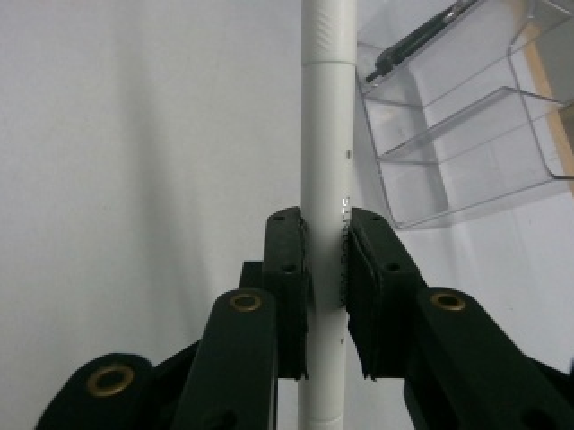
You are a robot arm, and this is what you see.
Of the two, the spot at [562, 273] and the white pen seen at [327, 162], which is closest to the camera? The white pen seen at [327, 162] is closer.
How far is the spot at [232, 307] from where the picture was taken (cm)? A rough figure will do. Somewhere near 7 cm.
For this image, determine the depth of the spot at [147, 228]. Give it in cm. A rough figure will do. Looks like 15 cm.
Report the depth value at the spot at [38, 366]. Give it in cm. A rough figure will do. Maybe 12 cm.
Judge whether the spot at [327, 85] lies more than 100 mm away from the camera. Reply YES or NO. NO
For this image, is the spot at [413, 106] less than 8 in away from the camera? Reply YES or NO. NO
